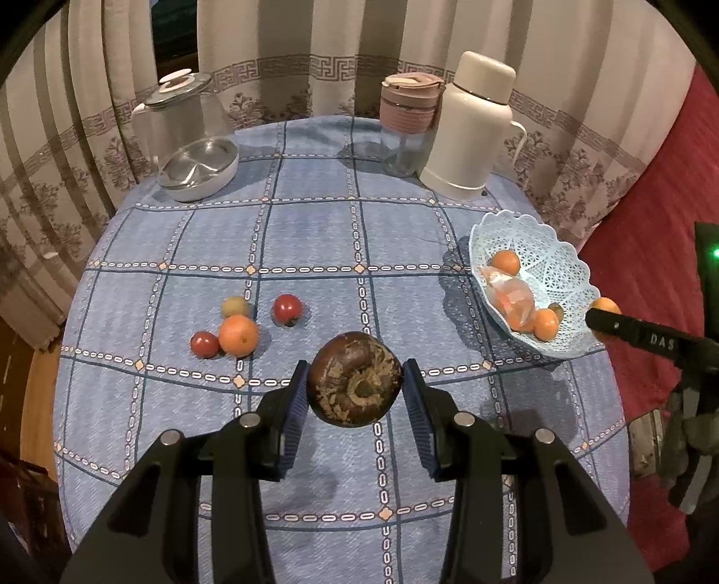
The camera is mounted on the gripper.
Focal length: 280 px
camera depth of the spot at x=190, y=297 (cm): 27.9
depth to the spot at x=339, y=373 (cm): 10.7
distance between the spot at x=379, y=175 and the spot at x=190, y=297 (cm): 34.5
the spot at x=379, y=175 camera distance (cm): 43.5
